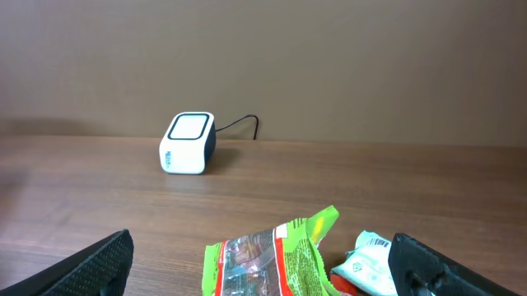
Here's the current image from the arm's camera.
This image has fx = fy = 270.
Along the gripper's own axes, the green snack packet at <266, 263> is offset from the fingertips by 0.2 in to the right, 7.0 in down and 6.0 in forward.
